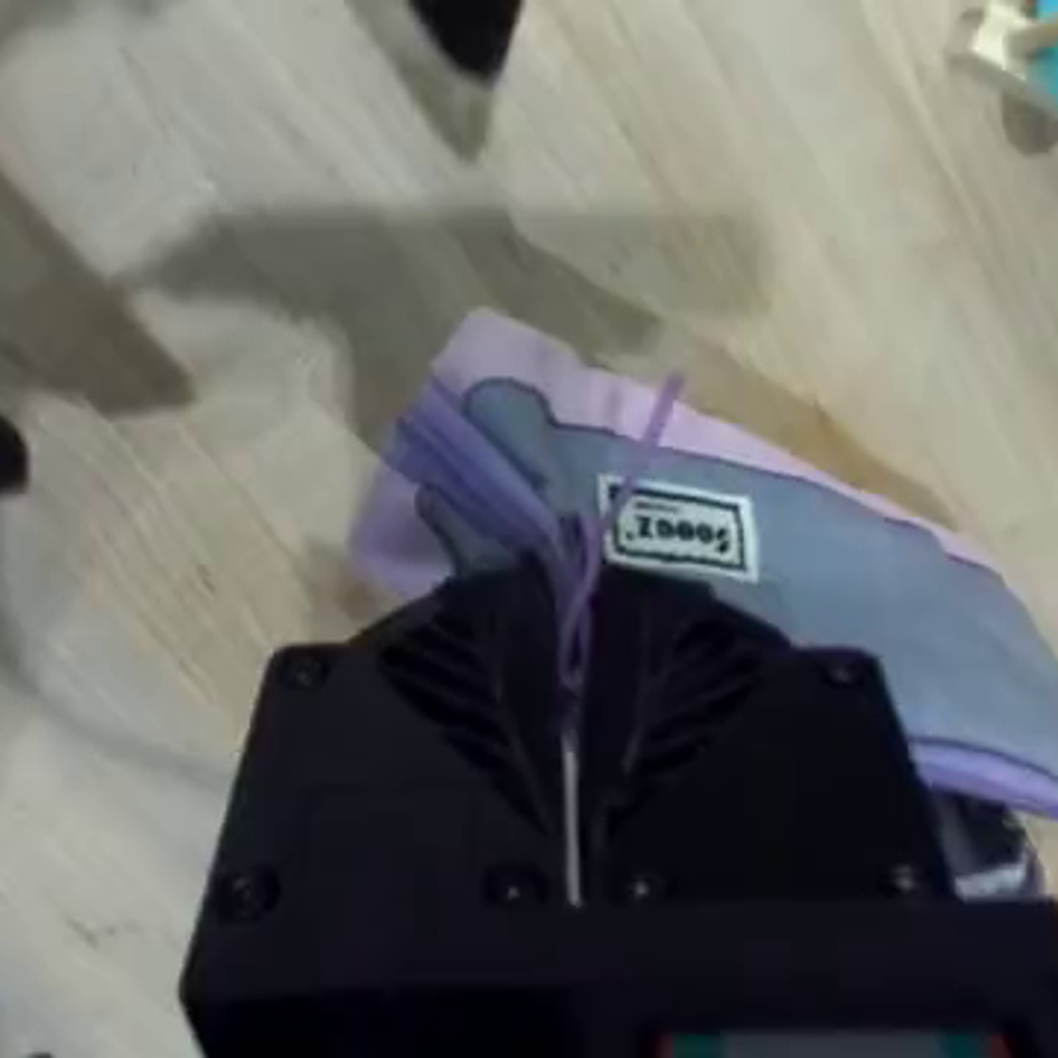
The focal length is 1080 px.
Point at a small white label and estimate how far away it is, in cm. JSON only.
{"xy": [683, 530], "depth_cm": 21.0}
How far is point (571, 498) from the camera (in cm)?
20.4
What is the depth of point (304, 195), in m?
0.292
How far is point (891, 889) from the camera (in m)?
0.130
